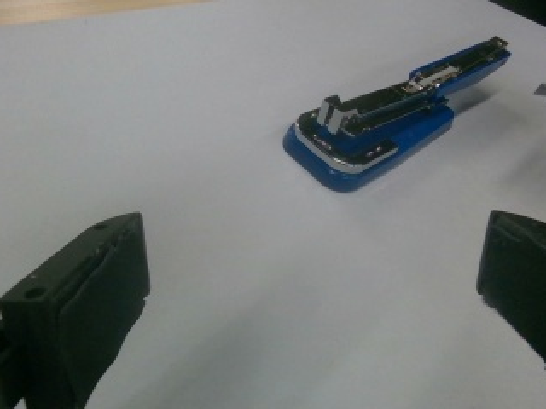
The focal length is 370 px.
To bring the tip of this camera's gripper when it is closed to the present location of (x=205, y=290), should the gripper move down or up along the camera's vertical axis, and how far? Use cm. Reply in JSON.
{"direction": "down", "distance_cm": 2.9}

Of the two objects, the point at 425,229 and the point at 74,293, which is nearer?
the point at 74,293

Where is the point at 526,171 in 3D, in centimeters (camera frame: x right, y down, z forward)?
(17.7, -2.3, 25.6)

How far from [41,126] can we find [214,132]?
3.81 inches

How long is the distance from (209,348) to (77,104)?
0.566 feet

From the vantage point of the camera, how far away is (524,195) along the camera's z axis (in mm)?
237

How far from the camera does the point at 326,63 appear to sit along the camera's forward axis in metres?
0.31

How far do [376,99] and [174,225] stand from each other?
0.14 metres

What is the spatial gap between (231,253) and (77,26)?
0.786ft

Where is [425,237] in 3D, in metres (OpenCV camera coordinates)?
(0.082, 0.018, 0.199)

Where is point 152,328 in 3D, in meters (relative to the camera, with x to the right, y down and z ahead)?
(-0.047, 0.048, 0.145)

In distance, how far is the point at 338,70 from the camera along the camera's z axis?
1.014 feet

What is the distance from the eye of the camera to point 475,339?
0.16 metres

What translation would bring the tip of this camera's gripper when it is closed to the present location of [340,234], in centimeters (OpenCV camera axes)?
(2.5, 0.8, 7.8)

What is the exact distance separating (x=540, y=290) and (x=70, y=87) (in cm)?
26.2

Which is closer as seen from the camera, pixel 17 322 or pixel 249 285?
pixel 17 322

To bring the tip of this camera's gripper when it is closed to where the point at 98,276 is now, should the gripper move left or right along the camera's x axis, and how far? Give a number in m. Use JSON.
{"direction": "left", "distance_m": 0.044}

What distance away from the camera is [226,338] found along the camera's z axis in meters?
0.15

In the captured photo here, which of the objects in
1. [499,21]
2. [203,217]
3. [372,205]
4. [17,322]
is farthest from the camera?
[499,21]

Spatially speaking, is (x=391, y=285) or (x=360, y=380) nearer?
(x=360, y=380)

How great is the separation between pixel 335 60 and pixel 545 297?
0.940 feet

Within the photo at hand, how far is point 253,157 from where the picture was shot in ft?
0.72

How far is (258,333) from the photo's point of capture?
15.0 cm

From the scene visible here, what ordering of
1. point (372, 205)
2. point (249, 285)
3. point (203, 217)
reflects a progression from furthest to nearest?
1. point (372, 205)
2. point (203, 217)
3. point (249, 285)

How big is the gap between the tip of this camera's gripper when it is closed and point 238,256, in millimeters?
67

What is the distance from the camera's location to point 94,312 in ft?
0.23

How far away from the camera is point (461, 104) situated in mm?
304
